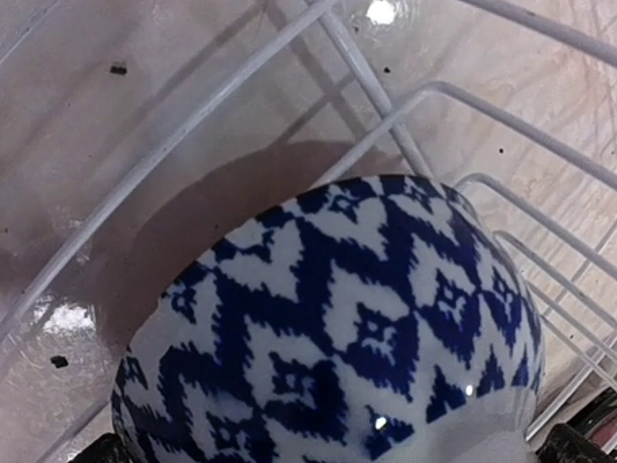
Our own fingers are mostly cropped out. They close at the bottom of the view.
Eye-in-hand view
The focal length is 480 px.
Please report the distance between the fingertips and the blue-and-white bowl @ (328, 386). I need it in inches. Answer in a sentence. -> Distance from the claw tips to the blue-and-white bowl @ (328, 386) is estimated at 1.3 in.
